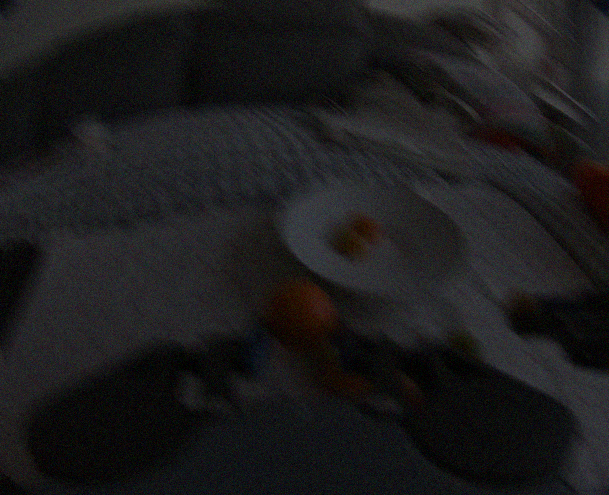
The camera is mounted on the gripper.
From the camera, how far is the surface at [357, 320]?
25.2 centimeters
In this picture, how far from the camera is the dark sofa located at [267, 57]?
69.9 centimeters
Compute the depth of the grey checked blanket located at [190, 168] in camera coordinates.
37.9 centimeters
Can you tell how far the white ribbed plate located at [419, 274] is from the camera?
27.3 centimeters
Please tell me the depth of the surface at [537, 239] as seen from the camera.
33.0 centimeters
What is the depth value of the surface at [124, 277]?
28.3 centimeters
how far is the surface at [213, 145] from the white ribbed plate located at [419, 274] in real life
35.5 centimeters
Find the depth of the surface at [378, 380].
7.2 centimeters
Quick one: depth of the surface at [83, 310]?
24.0 centimeters
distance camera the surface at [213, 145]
41.4 centimeters
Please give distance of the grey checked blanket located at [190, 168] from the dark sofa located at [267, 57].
57.1 centimeters
